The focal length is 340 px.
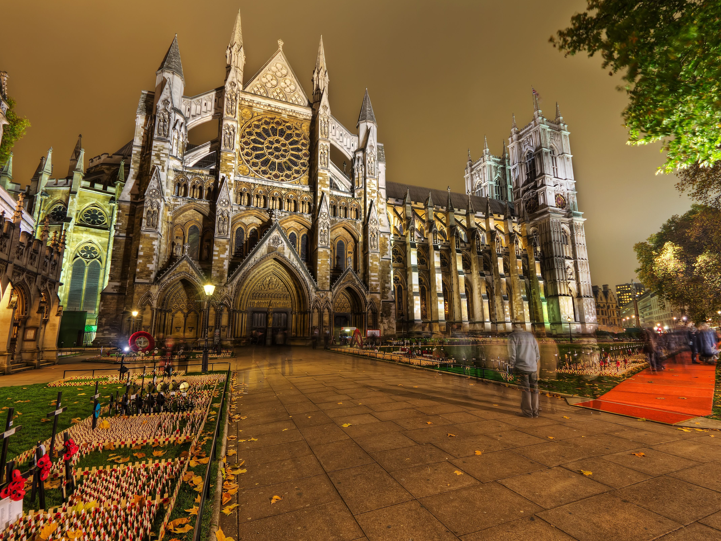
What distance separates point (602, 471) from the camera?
3.65 m

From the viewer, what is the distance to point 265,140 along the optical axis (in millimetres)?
29822

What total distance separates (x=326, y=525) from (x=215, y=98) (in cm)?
3341

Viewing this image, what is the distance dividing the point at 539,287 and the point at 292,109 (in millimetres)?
38465

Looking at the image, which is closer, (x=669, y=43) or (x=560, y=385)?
(x=669, y=43)

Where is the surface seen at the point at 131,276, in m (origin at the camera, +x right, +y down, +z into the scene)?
(-15.19, 0.37, 22.87)

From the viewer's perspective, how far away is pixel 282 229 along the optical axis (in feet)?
86.5

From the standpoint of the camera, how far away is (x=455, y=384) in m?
9.27

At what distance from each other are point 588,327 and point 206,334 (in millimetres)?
49686

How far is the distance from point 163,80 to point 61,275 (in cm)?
1572

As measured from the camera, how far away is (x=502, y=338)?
37595mm

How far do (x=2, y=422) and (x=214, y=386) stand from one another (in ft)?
12.4

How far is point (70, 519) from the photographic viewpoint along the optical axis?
280 cm

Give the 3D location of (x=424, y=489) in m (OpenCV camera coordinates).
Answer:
(0.64, 2.18, 3.35)

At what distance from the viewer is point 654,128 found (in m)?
7.73

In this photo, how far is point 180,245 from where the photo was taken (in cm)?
2550

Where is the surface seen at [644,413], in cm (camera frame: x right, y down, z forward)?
(523, 261, 602)

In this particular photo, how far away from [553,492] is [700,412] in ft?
18.0

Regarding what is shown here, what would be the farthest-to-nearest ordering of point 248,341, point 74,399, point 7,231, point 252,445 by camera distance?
point 248,341, point 7,231, point 74,399, point 252,445

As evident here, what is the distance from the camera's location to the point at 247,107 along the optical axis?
29771 millimetres

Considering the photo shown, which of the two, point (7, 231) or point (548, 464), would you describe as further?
point (7, 231)

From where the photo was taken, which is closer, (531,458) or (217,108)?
(531,458)

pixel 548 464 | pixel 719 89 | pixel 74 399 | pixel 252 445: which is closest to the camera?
pixel 548 464
